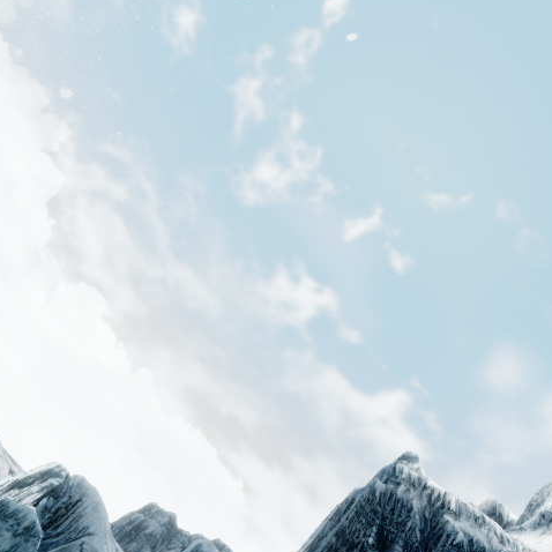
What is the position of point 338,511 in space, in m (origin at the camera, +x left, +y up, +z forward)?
(-3.64, -13.65, 22.18)

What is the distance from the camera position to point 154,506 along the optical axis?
41.5 meters

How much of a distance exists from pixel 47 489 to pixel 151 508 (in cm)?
3990

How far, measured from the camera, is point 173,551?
15.9m

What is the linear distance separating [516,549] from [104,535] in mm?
23187

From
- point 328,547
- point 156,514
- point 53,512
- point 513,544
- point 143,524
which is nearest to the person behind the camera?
point 53,512

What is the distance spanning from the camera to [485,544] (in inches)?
776

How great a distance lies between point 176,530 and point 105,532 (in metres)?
38.1

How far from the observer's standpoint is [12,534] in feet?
17.8

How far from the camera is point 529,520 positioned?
1076 inches

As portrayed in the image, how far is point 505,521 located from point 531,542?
12.8 meters

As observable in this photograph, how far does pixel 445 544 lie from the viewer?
18702mm

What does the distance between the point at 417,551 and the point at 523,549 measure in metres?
6.75

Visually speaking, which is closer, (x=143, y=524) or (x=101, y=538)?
(x=101, y=538)

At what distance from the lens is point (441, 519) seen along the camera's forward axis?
20.7m

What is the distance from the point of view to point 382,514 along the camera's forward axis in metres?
20.3

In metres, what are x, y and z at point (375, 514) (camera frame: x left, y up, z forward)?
(-5.26, -12.57, 20.16)

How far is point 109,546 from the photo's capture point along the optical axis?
6.79 m

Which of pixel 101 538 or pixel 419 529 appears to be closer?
pixel 101 538

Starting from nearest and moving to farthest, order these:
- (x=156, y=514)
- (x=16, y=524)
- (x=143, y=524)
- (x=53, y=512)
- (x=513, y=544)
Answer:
(x=16, y=524) → (x=53, y=512) → (x=513, y=544) → (x=143, y=524) → (x=156, y=514)

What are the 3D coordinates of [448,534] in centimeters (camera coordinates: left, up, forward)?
(-861, -1286, 1914)

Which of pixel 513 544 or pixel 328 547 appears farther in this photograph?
pixel 513 544

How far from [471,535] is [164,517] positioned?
2955 cm
